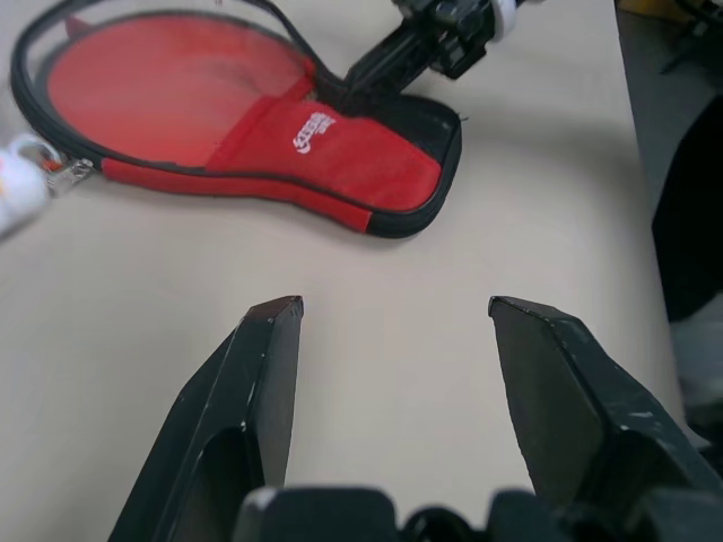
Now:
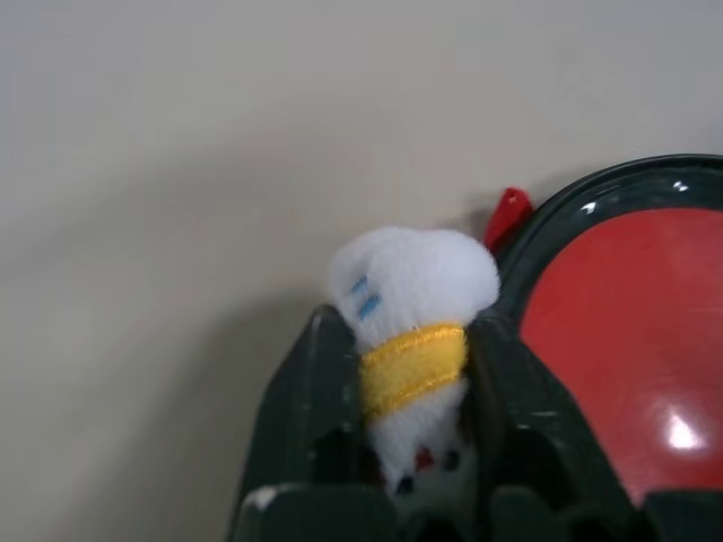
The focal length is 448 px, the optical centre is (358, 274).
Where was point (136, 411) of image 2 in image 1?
out of view
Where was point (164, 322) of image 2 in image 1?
out of view
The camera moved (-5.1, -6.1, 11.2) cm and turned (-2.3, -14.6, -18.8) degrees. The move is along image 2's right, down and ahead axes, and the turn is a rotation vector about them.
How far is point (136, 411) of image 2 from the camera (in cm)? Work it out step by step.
Same point in image 1: out of view, so can't triangulate
Depth by eye ≈ 10.1 cm
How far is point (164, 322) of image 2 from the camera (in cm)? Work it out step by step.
Same point in image 1: out of view, so can't triangulate
Depth by eye ≈ 11.4 cm
